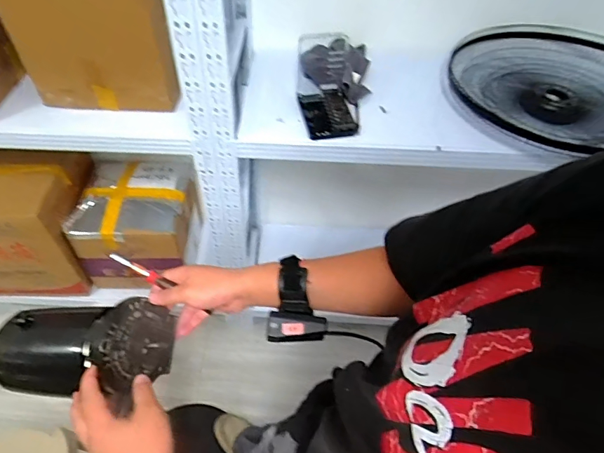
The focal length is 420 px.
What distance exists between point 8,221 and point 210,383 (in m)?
0.82

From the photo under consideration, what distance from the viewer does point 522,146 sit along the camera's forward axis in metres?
0.93

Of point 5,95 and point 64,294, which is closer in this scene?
point 5,95

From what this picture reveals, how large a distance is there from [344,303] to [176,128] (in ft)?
2.18

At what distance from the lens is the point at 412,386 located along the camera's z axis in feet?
1.00

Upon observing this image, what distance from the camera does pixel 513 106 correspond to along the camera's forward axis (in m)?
1.05

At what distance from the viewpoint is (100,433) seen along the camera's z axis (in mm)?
401

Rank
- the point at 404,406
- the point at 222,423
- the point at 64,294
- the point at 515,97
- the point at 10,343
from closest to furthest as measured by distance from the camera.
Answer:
1. the point at 404,406
2. the point at 10,343
3. the point at 515,97
4. the point at 222,423
5. the point at 64,294

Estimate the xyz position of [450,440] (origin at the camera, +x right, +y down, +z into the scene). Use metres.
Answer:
(0.086, 0.125, 0.264)

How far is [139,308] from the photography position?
0.51 metres

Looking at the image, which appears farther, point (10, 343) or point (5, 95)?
point (5, 95)

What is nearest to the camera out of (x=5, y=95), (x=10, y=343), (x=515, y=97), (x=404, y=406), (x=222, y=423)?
(x=404, y=406)

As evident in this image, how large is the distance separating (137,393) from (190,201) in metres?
1.05

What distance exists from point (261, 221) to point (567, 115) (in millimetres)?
1074

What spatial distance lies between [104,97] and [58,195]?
46.3 cm

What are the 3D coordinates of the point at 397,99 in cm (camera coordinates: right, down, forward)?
(22.4, -30.2, 100.3)

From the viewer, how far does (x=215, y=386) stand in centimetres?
146.7

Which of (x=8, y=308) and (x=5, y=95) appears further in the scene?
(x=8, y=308)

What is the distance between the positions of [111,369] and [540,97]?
1084mm

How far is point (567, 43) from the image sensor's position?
1.12 m

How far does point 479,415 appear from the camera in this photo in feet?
0.83

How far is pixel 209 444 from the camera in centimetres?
128.3

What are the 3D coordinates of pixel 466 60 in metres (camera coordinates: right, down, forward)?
(0.437, -0.447, 1.140)
